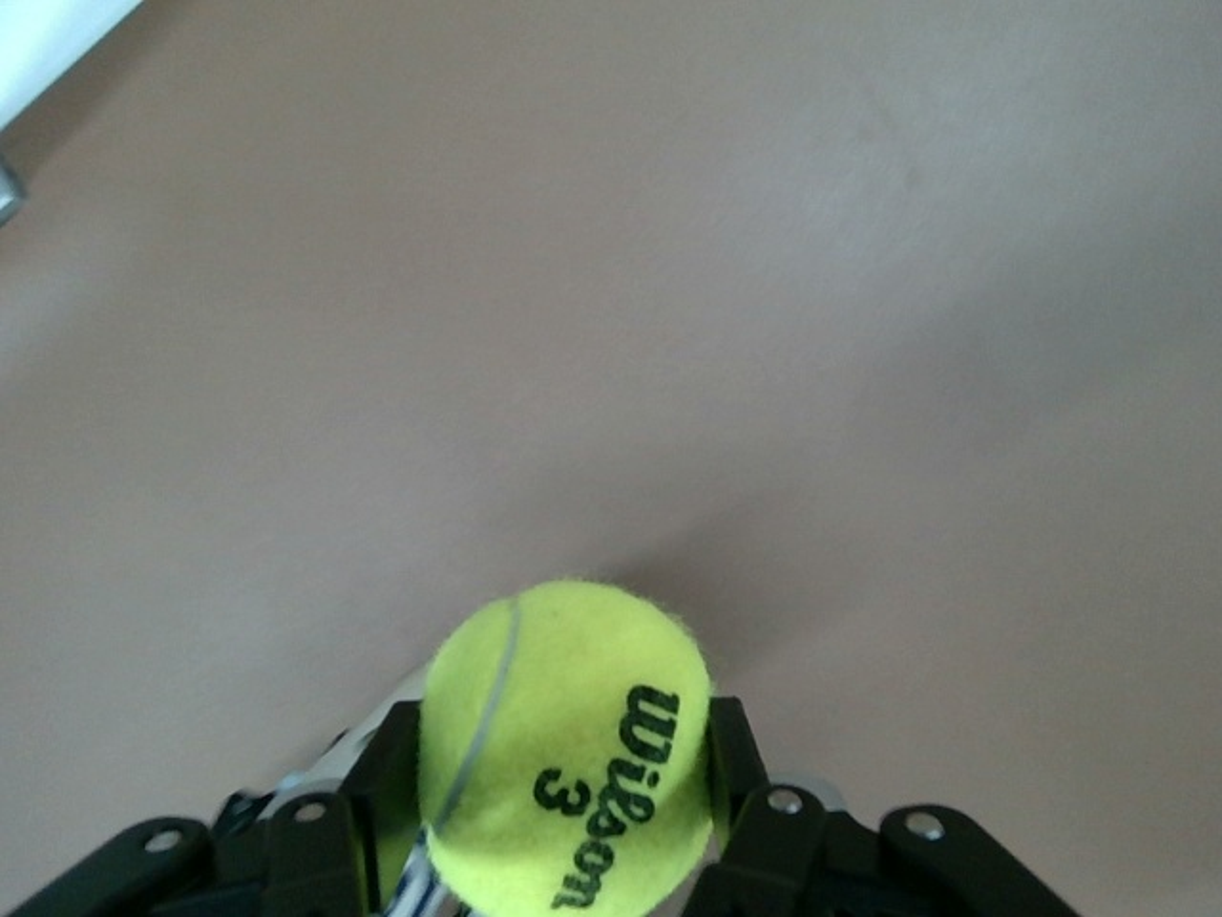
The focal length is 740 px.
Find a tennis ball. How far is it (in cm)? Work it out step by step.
Pixel: (566, 698)
Endpoints: (421, 748), (703, 748)
Apparent span = 703 - 421 = 282 px
Physical span: about 5.4 cm
Depth = focal length * physical span / apparent span = 740 * 5.4 / 282 = 14.2 cm
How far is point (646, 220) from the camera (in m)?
0.38
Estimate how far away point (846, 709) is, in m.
0.40
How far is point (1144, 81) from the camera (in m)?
0.34
